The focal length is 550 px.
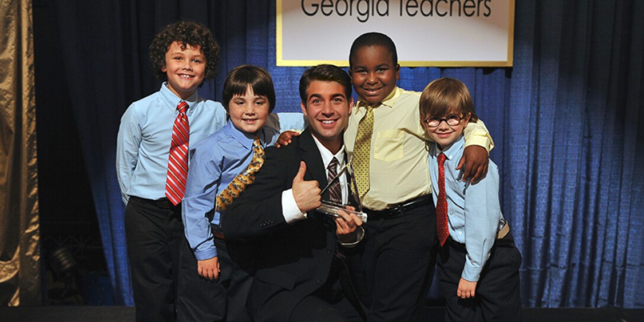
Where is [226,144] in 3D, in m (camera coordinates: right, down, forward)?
(-0.34, -0.06, 1.93)

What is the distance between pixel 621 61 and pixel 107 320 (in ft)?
10.3

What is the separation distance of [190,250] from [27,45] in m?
1.64

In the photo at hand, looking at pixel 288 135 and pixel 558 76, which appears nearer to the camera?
pixel 288 135

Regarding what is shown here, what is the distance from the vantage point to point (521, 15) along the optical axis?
9.67 feet

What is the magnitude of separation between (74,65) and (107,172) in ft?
1.96

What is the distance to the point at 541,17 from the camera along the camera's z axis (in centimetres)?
296

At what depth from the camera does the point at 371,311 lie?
2.15m

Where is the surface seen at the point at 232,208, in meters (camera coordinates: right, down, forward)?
(-0.28, 0.15, 1.71)

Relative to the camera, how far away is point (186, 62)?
2.16m

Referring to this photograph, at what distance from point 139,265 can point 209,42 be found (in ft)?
3.14

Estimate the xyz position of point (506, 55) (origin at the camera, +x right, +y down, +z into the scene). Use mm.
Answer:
(1002, -575, 2959)

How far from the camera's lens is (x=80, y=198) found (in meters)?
3.31

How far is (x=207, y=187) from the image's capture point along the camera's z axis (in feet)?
6.18

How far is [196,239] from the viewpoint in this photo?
189cm

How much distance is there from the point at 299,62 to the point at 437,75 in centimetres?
75

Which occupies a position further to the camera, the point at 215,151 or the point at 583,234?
the point at 583,234

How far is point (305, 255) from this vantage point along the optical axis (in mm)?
1755

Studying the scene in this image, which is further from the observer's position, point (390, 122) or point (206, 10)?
point (206, 10)

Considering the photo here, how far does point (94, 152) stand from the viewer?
298cm

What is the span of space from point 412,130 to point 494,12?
1.24m
